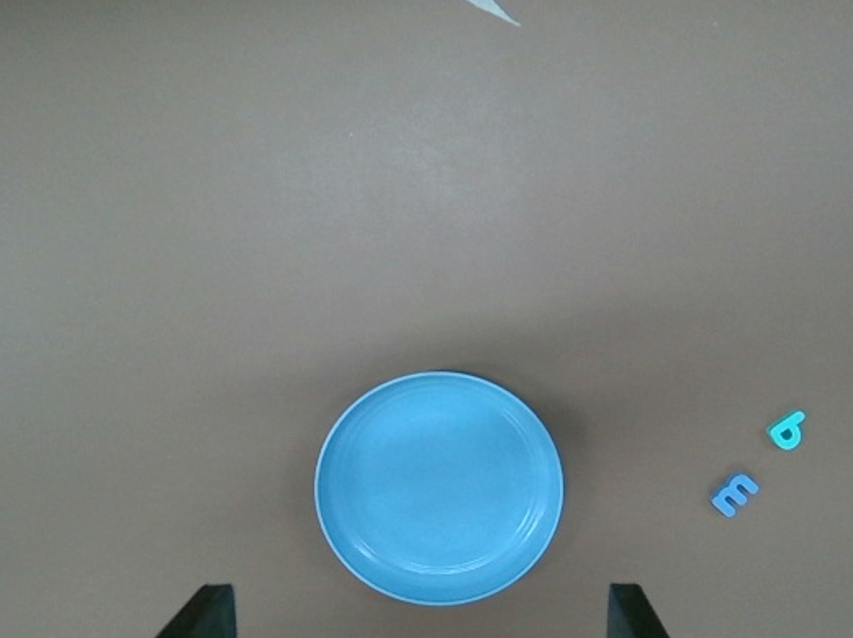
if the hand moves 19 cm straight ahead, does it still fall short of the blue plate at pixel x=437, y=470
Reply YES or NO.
YES

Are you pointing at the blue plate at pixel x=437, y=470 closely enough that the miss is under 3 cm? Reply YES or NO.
NO

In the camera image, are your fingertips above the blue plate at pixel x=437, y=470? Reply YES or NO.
NO

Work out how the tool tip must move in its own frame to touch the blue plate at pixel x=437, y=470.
left: 1.1 cm, down: 6.1 cm and forward: 35.3 cm

